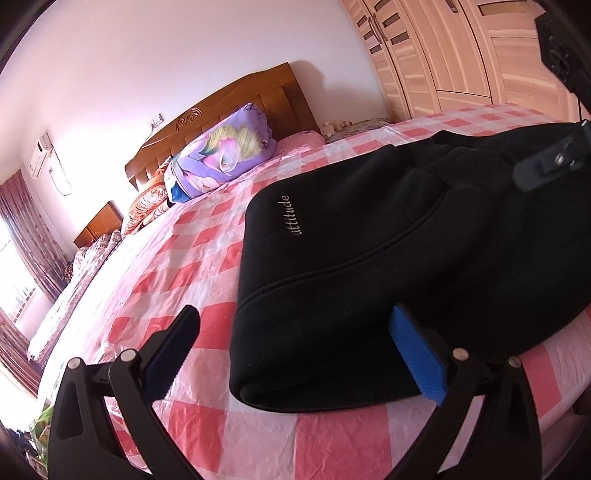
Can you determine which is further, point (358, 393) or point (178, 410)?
point (178, 410)

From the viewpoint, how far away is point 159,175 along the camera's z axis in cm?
145.9

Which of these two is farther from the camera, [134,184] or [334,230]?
[134,184]

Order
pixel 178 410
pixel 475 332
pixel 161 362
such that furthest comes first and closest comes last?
pixel 178 410 → pixel 475 332 → pixel 161 362

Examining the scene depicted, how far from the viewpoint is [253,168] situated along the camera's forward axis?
1.135 m

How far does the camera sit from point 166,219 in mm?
1136

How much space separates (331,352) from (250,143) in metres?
1.135

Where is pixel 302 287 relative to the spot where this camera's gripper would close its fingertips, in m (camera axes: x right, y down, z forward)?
(0.005, -0.008, 0.006)

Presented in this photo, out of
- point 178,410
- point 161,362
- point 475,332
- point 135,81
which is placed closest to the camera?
point 161,362

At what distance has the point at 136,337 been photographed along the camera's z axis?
9.50 inches

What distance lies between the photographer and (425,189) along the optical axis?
16.8 centimetres

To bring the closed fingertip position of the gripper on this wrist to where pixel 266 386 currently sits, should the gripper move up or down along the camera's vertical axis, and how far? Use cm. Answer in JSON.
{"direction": "down", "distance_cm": 4.5}

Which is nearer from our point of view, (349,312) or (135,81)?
(349,312)

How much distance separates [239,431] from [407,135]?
1.700ft

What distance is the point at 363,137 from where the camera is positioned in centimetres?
46.8

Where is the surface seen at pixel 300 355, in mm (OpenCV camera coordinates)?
(3, 58, 109)

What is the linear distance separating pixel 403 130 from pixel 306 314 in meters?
0.470

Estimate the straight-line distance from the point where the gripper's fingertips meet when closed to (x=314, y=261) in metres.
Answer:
0.034

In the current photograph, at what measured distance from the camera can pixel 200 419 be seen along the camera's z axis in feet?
0.426

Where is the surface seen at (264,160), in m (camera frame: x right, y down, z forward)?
(-0.153, -0.434, 1.130)

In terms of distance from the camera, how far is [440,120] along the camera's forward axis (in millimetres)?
393

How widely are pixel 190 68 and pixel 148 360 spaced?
211.5 cm

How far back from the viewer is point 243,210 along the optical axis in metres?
0.424

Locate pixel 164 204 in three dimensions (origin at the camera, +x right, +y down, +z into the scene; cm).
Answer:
(-89.4, -27.4, 137.8)

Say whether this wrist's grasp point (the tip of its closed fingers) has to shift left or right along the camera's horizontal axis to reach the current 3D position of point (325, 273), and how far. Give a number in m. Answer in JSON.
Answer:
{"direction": "right", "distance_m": 0.020}

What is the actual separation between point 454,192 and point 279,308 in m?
0.161

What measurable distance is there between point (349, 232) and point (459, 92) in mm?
1009
